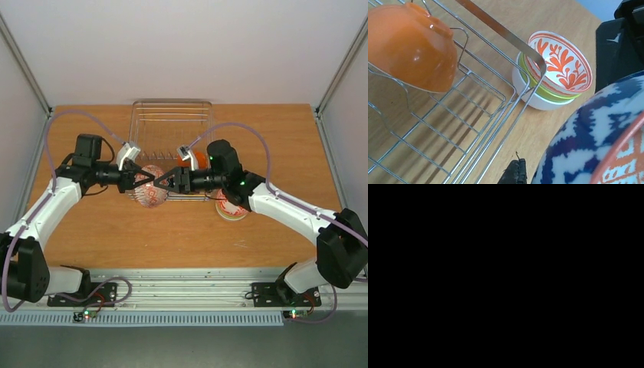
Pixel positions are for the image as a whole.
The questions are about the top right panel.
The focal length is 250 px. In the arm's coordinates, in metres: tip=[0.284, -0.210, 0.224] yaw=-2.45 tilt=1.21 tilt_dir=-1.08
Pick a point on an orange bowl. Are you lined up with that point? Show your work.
Orange bowl: at (401, 47)
Going straight down, the gripper lands at: (539, 174)
Error right in the image: about -0.087 m
Error up in the image: about 0.133 m
Image right, in the arm's axes = (cos(yaw), sin(yaw)) = (cos(-2.45), sin(-2.45)) = (-0.770, -0.638)
Image up, in the arm's axes = (-sin(yaw), cos(yaw)) = (0.638, -0.770)
Move = error right * image right + error up * image up = -0.087 * (-0.770, -0.638) + 0.133 * (0.638, -0.770) = (0.152, -0.047) m
Target = tip + move = (0.284, -0.210) + (0.152, -0.047) = (0.436, -0.257) m
Distance to move = sqrt(0.152^2 + (-0.047)^2) = 0.159 m
Lined up (within 0.02 m)? 0.159 >= 0.02, so no
